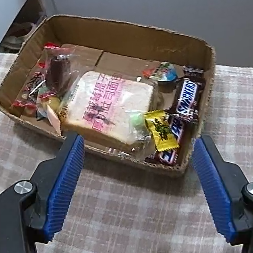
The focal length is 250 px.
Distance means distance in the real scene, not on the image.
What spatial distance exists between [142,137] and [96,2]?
666mm

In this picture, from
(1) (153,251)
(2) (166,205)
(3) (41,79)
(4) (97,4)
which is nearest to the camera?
(1) (153,251)

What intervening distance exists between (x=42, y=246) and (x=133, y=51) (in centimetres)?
29.8

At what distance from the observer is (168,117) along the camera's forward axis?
0.936 feet

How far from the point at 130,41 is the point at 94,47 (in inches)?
2.71

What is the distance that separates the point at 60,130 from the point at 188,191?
0.166 m

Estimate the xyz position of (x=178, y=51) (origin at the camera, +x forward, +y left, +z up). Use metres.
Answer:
(0.319, -0.071, 0.101)

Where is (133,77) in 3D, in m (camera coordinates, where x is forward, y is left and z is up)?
(0.348, -0.011, 0.069)

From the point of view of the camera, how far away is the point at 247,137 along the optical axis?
29.4 centimetres

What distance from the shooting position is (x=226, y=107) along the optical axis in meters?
0.315

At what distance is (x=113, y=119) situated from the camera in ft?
0.951

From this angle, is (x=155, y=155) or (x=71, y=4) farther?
(x=71, y=4)

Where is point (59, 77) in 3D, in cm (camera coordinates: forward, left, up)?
(30.5, 8.5, 6.1)

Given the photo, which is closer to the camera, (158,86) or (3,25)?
(158,86)

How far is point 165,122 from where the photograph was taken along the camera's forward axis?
0.281 meters

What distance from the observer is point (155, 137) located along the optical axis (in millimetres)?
271

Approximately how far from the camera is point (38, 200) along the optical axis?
8.0cm

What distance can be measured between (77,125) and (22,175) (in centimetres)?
11.3

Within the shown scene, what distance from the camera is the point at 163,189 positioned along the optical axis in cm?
28.8

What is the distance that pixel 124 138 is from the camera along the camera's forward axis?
280 mm

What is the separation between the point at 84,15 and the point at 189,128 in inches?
28.53

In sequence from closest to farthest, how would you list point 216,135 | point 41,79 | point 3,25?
point 216,135, point 41,79, point 3,25

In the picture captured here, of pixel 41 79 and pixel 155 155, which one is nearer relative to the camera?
pixel 155 155
